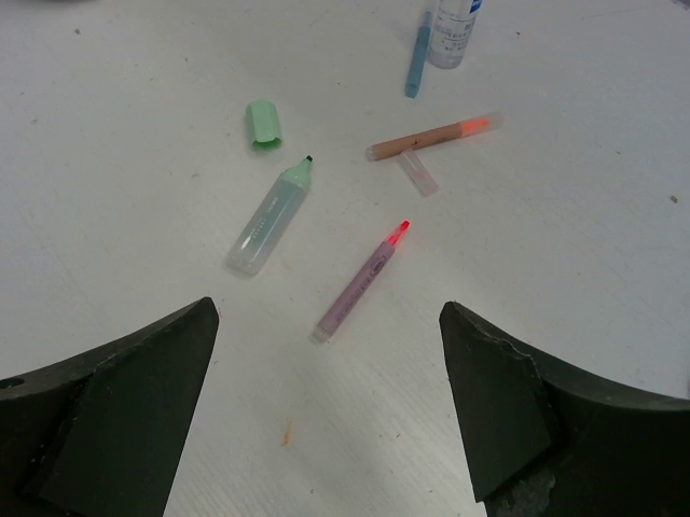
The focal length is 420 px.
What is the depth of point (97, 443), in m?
0.079
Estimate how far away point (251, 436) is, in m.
0.249
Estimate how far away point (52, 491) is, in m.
0.069
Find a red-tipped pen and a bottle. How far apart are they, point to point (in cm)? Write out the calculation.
Red-tipped pen: pixel (361, 282), depth ~ 28.3 cm
Bottle: pixel (453, 26), depth ~ 34.2 cm
Gap across the image ~ 22.1 cm
Depth gap = 34.2 - 28.3 = 5.9 cm
Distance = sqrt(gap across the image**2 + depth gap**2) = sqrt(22.1**2 + 5.9**2) = 22.9 cm
